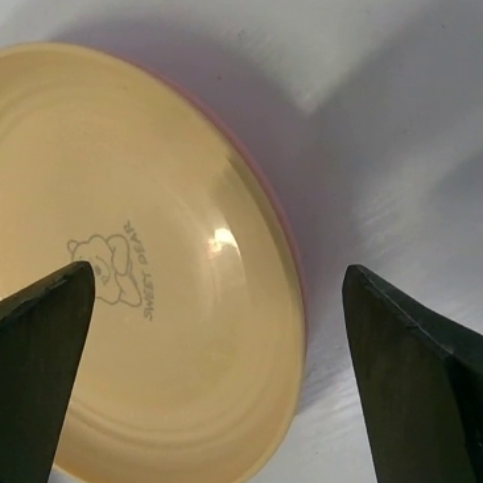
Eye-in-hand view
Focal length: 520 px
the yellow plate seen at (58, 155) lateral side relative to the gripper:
left
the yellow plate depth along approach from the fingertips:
8.5 centimetres
